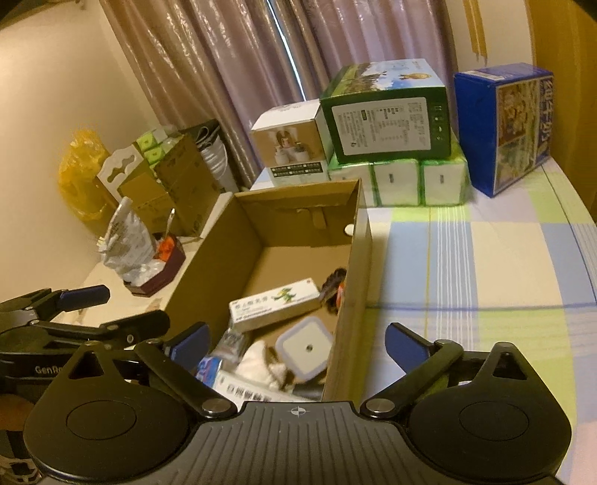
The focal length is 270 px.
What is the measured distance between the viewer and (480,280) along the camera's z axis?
35.3 centimetres

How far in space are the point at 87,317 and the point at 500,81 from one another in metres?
1.712

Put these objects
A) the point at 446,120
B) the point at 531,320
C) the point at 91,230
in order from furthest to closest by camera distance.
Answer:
the point at 91,230 > the point at 446,120 > the point at 531,320

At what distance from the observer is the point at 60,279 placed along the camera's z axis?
1189 mm

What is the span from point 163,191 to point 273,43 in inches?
37.19

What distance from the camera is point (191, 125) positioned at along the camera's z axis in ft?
5.520

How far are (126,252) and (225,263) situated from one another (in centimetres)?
88.6

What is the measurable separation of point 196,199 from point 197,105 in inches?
30.01

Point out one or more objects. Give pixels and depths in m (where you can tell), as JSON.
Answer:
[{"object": "white box", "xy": [274, 308], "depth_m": 0.388}, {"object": "open cardboard box", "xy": [351, 284]}, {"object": "square white night light", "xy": [304, 353], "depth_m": 0.329}]

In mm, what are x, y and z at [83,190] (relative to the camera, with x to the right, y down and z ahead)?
(-1142, -364, 1141)

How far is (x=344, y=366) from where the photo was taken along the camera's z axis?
26.6cm

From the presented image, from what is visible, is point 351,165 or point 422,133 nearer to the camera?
point 422,133

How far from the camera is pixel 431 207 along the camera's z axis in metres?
0.483

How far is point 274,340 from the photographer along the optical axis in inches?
15.76

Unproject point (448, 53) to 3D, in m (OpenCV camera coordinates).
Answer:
(0.749, -1.016, 0.949)

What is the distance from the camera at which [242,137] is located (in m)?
1.600

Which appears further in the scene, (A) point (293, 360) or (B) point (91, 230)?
(B) point (91, 230)

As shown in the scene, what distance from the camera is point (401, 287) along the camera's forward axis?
1.302 ft
